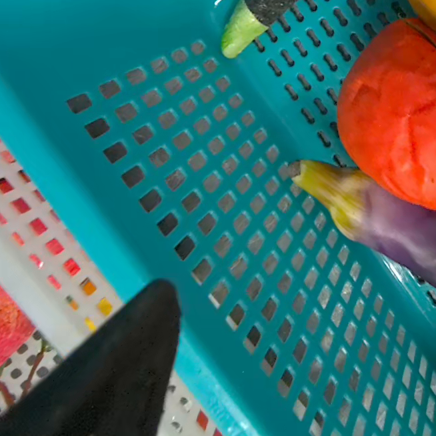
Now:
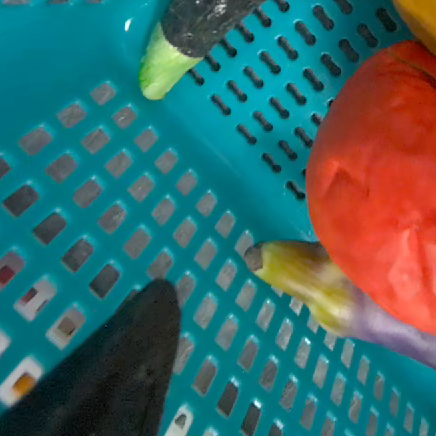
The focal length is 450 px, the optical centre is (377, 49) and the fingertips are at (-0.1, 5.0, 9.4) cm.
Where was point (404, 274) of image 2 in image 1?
[400, 150]
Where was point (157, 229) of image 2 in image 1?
[211, 156]
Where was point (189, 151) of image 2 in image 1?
[250, 97]
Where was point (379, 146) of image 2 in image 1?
[388, 66]
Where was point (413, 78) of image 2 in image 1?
[413, 34]
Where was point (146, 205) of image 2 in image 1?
[205, 137]
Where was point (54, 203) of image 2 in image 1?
[146, 120]
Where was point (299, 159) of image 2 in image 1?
[328, 114]
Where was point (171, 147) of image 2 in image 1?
[237, 92]
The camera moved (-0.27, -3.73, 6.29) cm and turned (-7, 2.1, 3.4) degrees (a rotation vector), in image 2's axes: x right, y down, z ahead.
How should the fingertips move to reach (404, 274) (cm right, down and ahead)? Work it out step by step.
Match in image 1: (400, 150)
Lens distortion: small
Without the rotation = (400, 150) rotated by (7, -2.1, -3.4) degrees = (387, 92)
Disparity in y = 92 - 274 = -182 px
Pixels from centre = 92 - 49 = 43 px
Depth = (focal length · move down - pixels from centre · move ahead) / disparity = (450 · (-3.73) - 43 · 6.29) / (-182) = (-1678.5 - 270.47) / (-182) = -1948.97 / (-182) = 10.7 cm
Right of the camera ≈ 0.6 cm
Down from the camera ≈ 5.0 cm
Offset = (right, down, depth) - fingertips = (0.6, 5.0, 10.7) - (-0.1, 5.0, 9.4) = (0.7, 0.0, 1.3) cm
Is that point where the fingertips would close? maybe
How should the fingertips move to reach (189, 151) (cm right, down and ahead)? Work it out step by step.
Match in image 1: (250, 97)
Lens distortion: small
Without the rotation = (250, 97) rotated by (7, -2.1, -3.4) degrees = (234, 50)
Disparity in y = 50 - 151 = -101 px
Pixels from centre = 50 - 49 = 1 px
Depth = (focal length · move down - pixels from centre · move ahead) / disparity = (450 · (-3.73) - 1 · 6.29) / (-101) = (-1678.5 - 6.29) / (-101) = -1684.79 / (-101) = 16.7 cm
Right of the camera ≈ -7.0 cm
Down from the camera ≈ 3.6 cm
Offset = (right, down, depth) - fingertips = (-7.0, 3.6, 16.7) - (-0.1, 5.0, 9.4) = (-6.9, -1.4, 7.3) cm
Is that point where the fingertips would close? no
